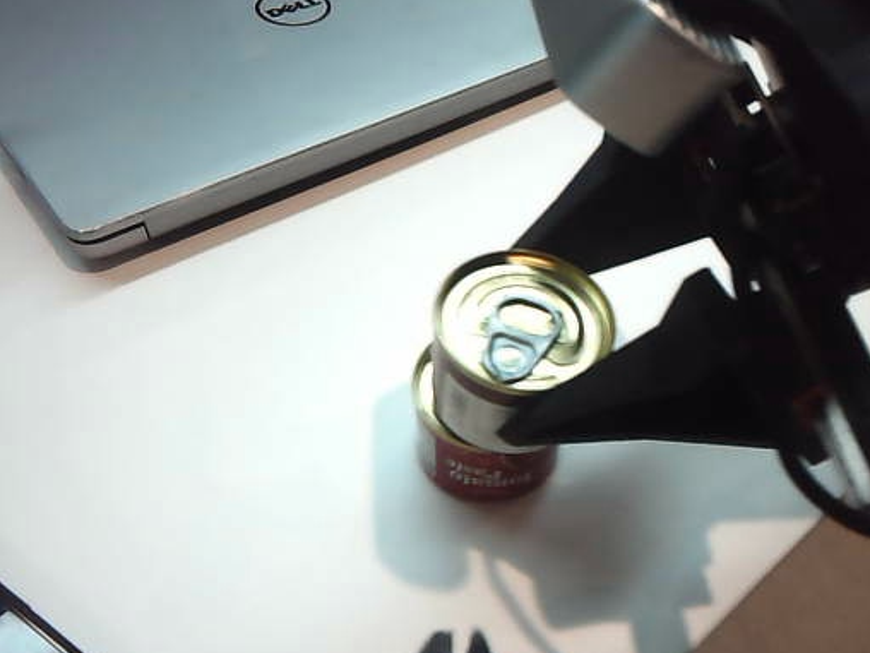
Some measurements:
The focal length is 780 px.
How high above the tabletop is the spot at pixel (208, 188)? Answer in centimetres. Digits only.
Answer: 2.0
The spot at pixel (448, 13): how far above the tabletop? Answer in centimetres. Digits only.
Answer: 2.1
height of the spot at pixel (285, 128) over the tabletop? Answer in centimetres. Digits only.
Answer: 2.1
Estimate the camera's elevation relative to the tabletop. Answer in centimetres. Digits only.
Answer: 24.1
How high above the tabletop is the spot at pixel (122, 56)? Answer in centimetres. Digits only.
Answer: 2.1
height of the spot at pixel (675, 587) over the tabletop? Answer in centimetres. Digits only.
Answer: 0.0
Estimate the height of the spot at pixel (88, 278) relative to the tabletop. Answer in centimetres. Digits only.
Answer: 0.0
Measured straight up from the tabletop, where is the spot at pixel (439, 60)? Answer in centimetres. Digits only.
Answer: 2.1
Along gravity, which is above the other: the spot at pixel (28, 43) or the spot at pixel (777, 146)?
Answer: spot at pixel (777, 146)
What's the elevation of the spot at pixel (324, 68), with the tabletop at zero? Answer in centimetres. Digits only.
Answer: 2.1
